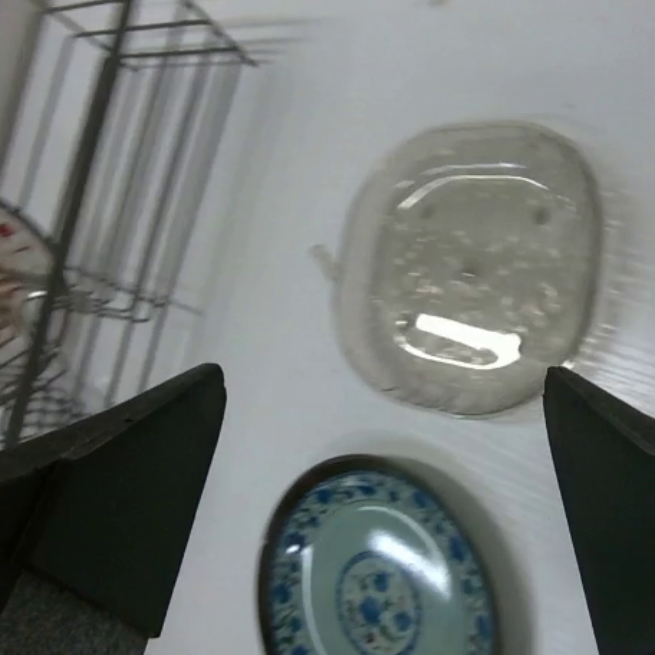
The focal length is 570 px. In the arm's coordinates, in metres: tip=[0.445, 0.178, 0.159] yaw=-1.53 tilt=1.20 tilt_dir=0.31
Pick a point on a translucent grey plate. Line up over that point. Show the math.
Translucent grey plate: at (466, 285)
Going straight down, the gripper lands at: (557, 409)
Offset right in the image: about -0.043 m
Offset up in the image: about 0.065 m
Image right, in the arm's axes = (cos(yaw), sin(yaw)) = (cos(-1.53), sin(-1.53)) = (0.041, -0.999)
Image up, in the arm's axes = (-sin(yaw), cos(yaw)) = (0.999, 0.041)
Move = offset right * image right + offset up * image up = -0.043 * (0.041, -0.999) + 0.065 * (0.999, 0.041) = (0.063, 0.046) m
New position = tip + move = (0.445, 0.178) + (0.063, 0.046) = (0.508, 0.224) m
Length of the move = sqrt(0.063^2 + 0.046^2) = 0.078 m
Already lined up (within 0.02 m)? 0.078 >= 0.02, so no
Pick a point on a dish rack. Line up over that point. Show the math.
Dish rack: at (95, 141)
Going straight down, the gripper lands at: (557, 409)
Offset right in the image: about -0.213 m
Offset up in the image: about 0.147 m
Image right, in the arm's axes = (cos(yaw), sin(yaw)) = (cos(-1.53), sin(-1.53)) = (0.041, -0.999)
Image up, in the arm's axes = (-sin(yaw), cos(yaw)) = (0.999, 0.041)
Move = offset right * image right + offset up * image up = -0.213 * (0.041, -0.999) + 0.147 * (0.999, 0.041) = (0.138, 0.219) m
New position = tip + move = (0.445, 0.178) + (0.138, 0.219) = (0.583, 0.397) m
Length of the move = sqrt(0.138^2 + 0.219^2) = 0.259 m
Already lined up (within 0.02 m)? 0.259 >= 0.02, so no
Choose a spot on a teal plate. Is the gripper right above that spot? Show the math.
Teal plate: at (369, 569)
Going straight down, the gripper lands at: (557, 409)
Offset right in the image: about -0.105 m
Offset up in the image: about -0.080 m
Image right, in the arm's axes = (cos(yaw), sin(yaw)) = (cos(-1.53), sin(-1.53)) = (0.041, -0.999)
Image up, in the arm's axes = (-sin(yaw), cos(yaw)) = (0.999, 0.041)
Move = offset right * image right + offset up * image up = -0.105 * (0.041, -0.999) + (-0.080) * (0.999, 0.041) = (-0.084, 0.102) m
New position = tip + move = (0.445, 0.178) + (-0.084, 0.102) = (0.361, 0.280) m
Length of the move = sqrt((-0.084)^2 + 0.102^2) = 0.132 m
Lined up (within 0.02 m)? 0.132 >= 0.02, so no
